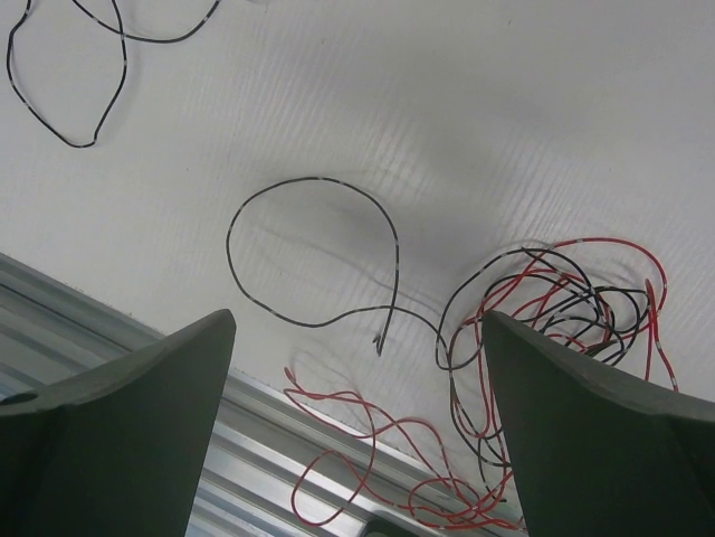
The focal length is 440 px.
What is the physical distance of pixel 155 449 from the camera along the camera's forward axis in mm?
95

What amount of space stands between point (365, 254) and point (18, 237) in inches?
9.03

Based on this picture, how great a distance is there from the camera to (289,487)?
287 millimetres

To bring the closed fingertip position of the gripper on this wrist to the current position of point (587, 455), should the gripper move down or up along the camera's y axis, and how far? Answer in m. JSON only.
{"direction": "down", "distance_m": 0.018}

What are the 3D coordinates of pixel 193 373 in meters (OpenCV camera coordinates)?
(-0.046, 0.028, 0.116)

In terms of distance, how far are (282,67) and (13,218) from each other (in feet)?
0.663

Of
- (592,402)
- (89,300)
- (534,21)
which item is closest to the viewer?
(592,402)

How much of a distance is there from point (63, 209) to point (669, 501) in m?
0.319

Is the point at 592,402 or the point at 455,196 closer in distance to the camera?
the point at 592,402

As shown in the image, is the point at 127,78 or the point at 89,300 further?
the point at 89,300

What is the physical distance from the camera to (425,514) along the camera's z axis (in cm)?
27.5

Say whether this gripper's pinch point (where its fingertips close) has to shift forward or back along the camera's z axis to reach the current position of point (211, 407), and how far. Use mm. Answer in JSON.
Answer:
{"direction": "back", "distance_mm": 19}

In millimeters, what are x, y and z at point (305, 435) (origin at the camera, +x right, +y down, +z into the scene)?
(-39, 108, 280)

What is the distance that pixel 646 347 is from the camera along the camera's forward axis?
8.89 inches

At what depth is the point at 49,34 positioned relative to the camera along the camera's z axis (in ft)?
0.811

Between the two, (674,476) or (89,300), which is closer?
(674,476)

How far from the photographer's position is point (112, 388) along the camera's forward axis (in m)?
0.082

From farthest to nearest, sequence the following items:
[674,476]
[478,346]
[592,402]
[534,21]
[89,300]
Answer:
[89,300], [478,346], [534,21], [592,402], [674,476]

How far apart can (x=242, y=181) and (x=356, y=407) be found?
149 mm

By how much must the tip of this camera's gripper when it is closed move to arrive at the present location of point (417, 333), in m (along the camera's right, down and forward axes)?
(0.031, 0.020, 0.100)

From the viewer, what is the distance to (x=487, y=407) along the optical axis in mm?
250

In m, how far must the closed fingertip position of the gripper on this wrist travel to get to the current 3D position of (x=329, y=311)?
0.108

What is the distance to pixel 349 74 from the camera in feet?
0.741

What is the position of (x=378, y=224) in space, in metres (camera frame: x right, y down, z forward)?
(0.007, -0.024, 0.239)

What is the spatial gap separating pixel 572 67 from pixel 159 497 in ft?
0.762

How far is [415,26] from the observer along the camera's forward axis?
217mm

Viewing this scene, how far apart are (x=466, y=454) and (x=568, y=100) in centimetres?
20.2
